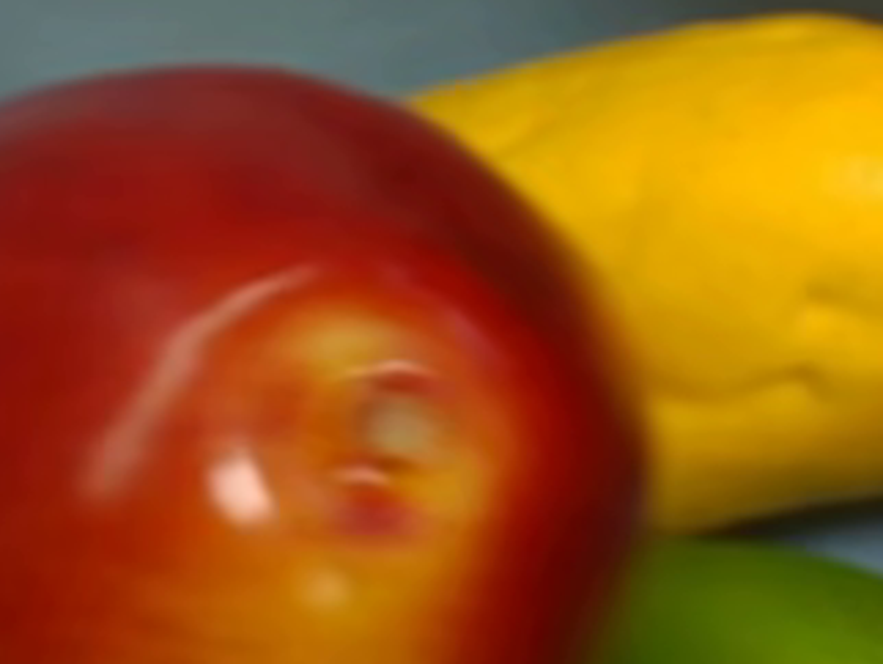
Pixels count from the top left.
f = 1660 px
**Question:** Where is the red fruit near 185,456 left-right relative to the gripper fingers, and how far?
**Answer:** 1.1 cm left

